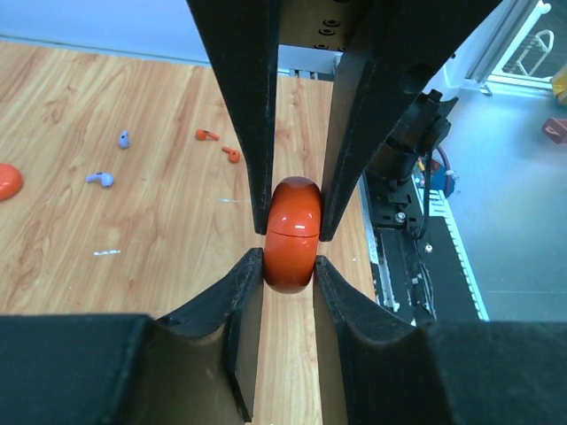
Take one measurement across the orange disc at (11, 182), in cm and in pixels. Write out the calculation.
True span ≈ 3.7 cm
Edge pixels: (11, 165), (11, 197)
Span in pixels = 197 - 165 = 32 px
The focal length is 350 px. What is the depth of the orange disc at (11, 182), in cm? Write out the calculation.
Depth = focal length · true span / span in pixels = 350 · 3.7 / 32 = 40.5 cm
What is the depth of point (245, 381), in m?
0.086
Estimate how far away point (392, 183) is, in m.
0.475
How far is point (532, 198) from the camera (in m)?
0.517
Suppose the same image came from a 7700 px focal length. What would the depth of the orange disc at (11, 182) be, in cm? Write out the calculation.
Depth = focal length · true span / span in pixels = 7700 · 3.7 / 32 = 890.3 cm
